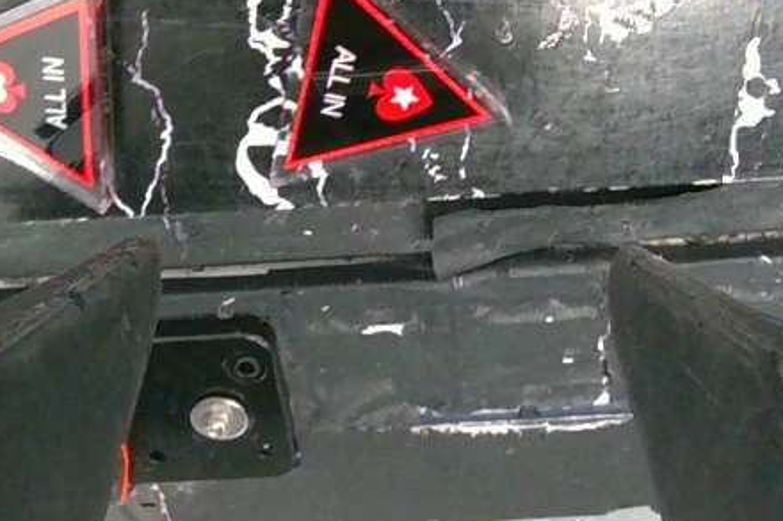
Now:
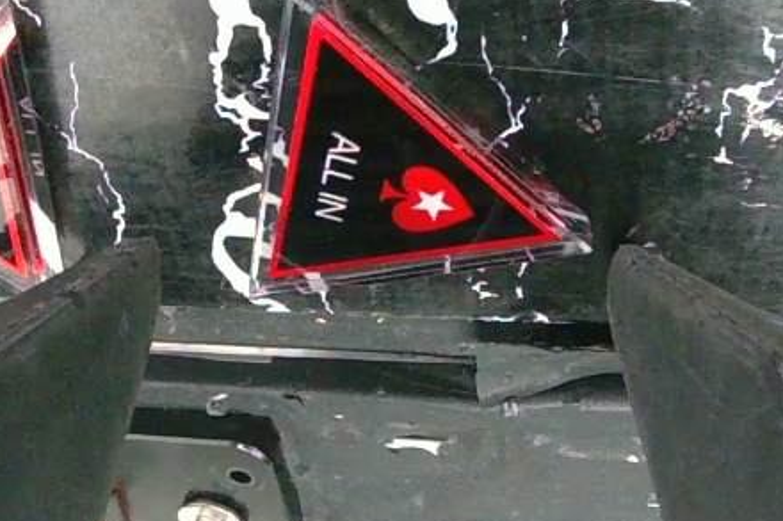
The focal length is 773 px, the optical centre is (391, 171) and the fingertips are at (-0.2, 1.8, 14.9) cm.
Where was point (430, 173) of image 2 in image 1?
[403, 73]
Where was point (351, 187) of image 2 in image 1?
[348, 88]
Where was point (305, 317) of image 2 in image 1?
[300, 219]
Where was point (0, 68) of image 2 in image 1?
[97, 13]
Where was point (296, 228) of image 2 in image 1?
[307, 125]
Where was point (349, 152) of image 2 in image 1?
[348, 61]
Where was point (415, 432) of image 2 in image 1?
[384, 317]
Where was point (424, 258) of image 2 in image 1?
[397, 141]
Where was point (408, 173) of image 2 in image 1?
[388, 74]
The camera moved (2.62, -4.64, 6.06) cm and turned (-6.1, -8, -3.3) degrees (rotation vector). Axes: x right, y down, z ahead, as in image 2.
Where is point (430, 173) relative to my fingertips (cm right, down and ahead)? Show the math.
In image 1: (403, 73)
Lens distortion: small
With the camera's turn undone = (403, 73) rotated by (6.1, 8, 3.3) degrees = (522, -10)
Shift in y = -10 - 173 = -183 px
Pixels from centre = -10 - 171 = -181 px
Depth = (focal length * move down - pixels from centre * move ahead) / shift = (773 * (-4.64) - (-181) * 6.06) / (-183) = (-3586.72 - (-1096.86)) / (-183) = -2489.86 / (-183) = 13.6 cm
Right of the camera = (x - centre x) * depth / focal length = (430 - 391) * 13.6 / 773 = 0.7 cm
Down from the camera = (y - centre y) * depth / focal length = (173 - 171) * 13.6 / 773 = 0.0 cm
From the fingertips = (right, down, depth) - fingertips = (0.7, 0.0, 13.6) - (-0.2, 1.8, 14.9) = (0.9, -1.8, -1.3) cm
Between the fingers? no
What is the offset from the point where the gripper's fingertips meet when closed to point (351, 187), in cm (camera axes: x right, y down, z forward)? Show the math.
In image 1: (348, 88)
Lens distortion: small
With the camera's turn undone = (348, 88) rotated by (6.1, 8, 3.3) degrees = (464, 4)
Shift in y = 4 - 187 = -183 px
Pixels from centre = 4 - 171 = -167 px
Depth = (focal length * move down - pixels from centre * move ahead) / shift = (773 * (-4.64) - (-167) * 6.06) / (-183) = (-3586.72 - (-1012.02)) / (-183) = -2574.7 / (-183) = 14.1 cm
Right of the camera = (x - centre x) * depth / focal length = (351 - 391) * 14.1 / 773 = -0.7 cm
Down from the camera = (y - centre y) * depth / focal length = (187 - 171) * 14.1 / 773 = 0.3 cm
From the fingertips = (right, down, depth) - fingertips = (-0.7, 0.3, 14.1) - (-0.2, 1.8, 14.9) = (-0.5, -1.5, -0.8) cm
Between the fingers? maybe
